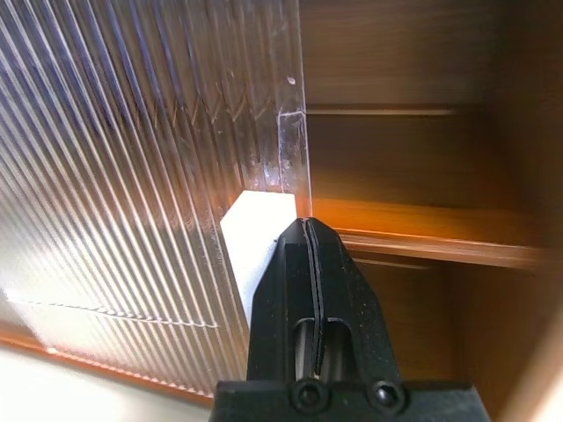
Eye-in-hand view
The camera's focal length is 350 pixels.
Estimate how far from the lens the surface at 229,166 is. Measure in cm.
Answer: 12.7
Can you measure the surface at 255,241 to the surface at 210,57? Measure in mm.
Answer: 63
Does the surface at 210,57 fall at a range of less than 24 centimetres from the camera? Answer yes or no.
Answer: Yes
